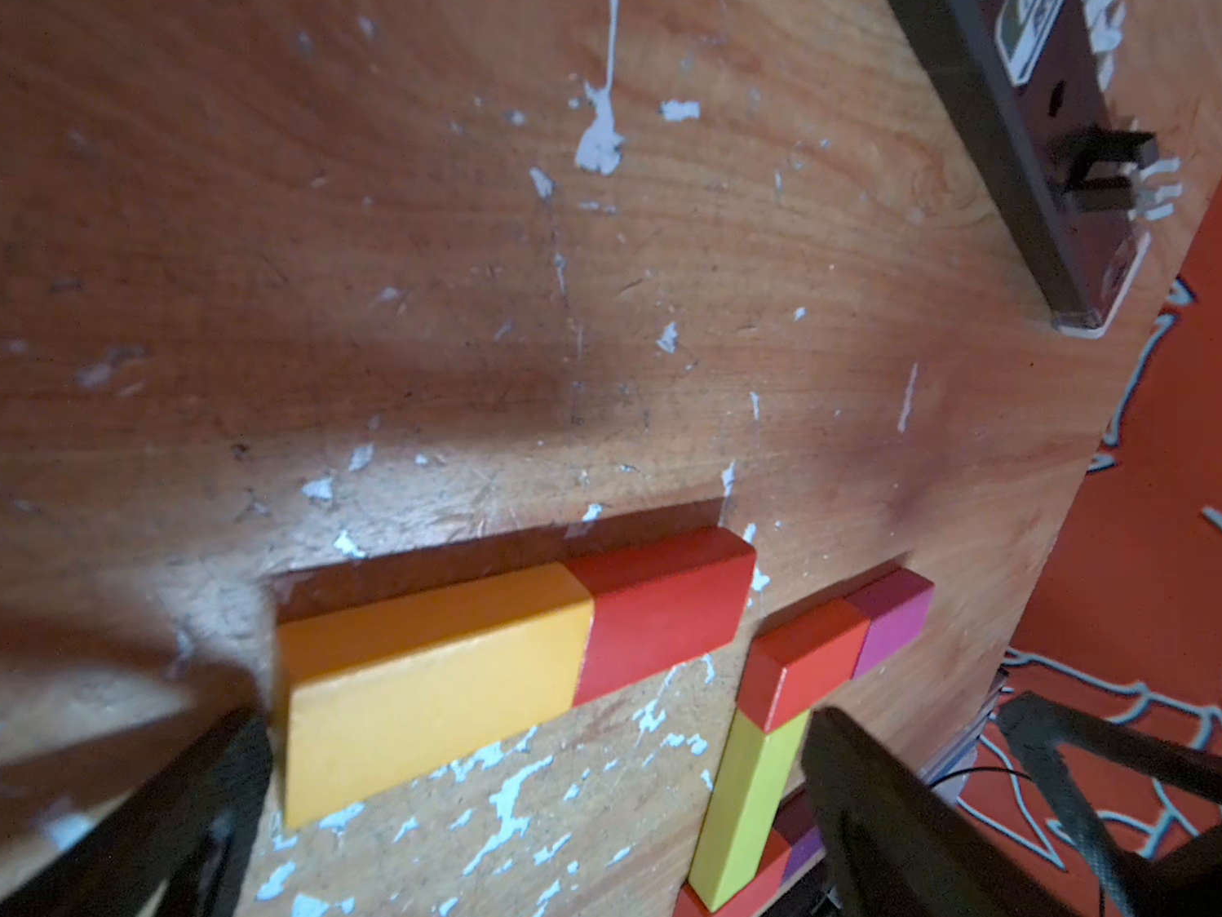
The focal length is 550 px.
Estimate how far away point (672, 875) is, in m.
0.226
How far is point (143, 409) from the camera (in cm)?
7.3
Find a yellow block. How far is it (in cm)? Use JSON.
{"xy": [413, 679], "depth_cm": 9.5}
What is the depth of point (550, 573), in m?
0.122
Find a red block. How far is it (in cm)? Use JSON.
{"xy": [668, 591], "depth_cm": 13.2}
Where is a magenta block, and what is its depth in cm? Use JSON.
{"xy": [896, 600], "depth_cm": 23.7}
